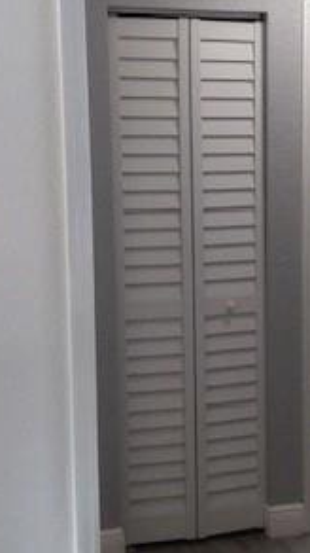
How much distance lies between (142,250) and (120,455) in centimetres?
76

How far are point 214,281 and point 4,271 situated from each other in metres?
1.46

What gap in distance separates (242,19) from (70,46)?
1.44 metres

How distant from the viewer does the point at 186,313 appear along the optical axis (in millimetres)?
3696

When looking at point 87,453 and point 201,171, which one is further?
point 201,171

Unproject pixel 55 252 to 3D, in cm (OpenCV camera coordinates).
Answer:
(-24, -6, 239)

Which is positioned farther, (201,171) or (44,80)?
(201,171)

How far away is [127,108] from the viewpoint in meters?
3.55

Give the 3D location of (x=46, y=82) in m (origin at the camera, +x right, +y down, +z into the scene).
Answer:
(-0.25, -0.45, 2.33)

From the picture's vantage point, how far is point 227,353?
3.76 m

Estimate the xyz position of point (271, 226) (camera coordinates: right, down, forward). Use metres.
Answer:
(0.44, -0.19, 3.72)

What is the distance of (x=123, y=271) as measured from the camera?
3.63 m

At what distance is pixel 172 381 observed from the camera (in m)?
3.74

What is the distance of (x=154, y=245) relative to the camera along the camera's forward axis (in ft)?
11.9

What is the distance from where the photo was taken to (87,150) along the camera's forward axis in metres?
2.39

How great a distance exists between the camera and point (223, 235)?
3697 millimetres

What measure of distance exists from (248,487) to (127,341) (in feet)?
2.51

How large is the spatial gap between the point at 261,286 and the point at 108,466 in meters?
0.87

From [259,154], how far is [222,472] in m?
1.22

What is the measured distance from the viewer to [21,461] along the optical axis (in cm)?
244
